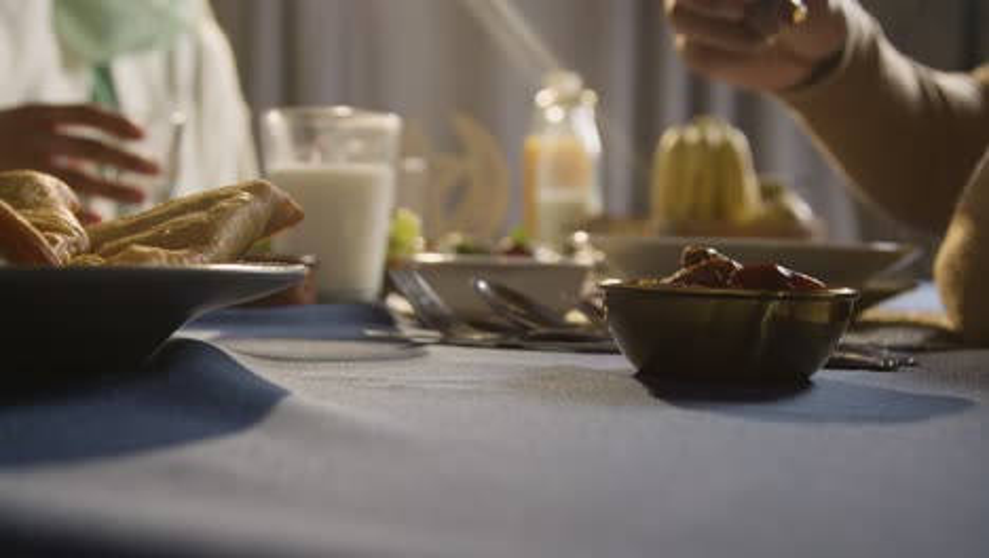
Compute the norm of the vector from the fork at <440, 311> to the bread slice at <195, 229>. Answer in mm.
253mm
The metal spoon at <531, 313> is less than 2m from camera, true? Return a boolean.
true
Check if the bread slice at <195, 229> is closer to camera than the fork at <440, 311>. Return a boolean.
true
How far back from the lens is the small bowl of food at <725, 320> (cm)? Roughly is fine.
80cm
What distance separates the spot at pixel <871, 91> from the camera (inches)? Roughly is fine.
59in
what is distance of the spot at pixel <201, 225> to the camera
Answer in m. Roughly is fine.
0.80m
